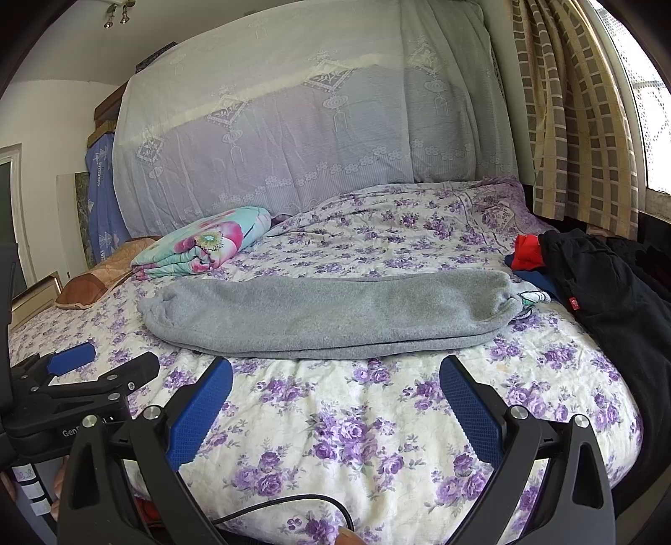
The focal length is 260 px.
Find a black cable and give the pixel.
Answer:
(314,496)

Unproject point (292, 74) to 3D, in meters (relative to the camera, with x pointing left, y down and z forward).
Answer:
(0.178, -0.844, 0.770)

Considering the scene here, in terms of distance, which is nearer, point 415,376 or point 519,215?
point 415,376

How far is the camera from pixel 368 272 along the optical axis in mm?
553

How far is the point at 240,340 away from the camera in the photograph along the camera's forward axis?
31.1 cm

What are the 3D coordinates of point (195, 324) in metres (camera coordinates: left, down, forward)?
(0.219, 0.060, 0.353)

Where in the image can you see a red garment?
(526, 252)

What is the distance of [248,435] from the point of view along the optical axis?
0.646 feet

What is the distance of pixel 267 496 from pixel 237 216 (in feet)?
2.910

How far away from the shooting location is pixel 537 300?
270mm

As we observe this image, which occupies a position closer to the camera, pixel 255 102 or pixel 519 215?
pixel 519 215

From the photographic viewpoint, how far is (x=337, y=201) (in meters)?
0.898

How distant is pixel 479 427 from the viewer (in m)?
0.070

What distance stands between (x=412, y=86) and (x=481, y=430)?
3.392 ft

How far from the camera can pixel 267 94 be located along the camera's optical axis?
2.654 feet

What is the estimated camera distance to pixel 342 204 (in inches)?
34.52

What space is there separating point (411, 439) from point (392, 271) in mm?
388

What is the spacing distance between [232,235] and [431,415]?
2.444 feet

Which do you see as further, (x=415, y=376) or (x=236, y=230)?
(x=236, y=230)
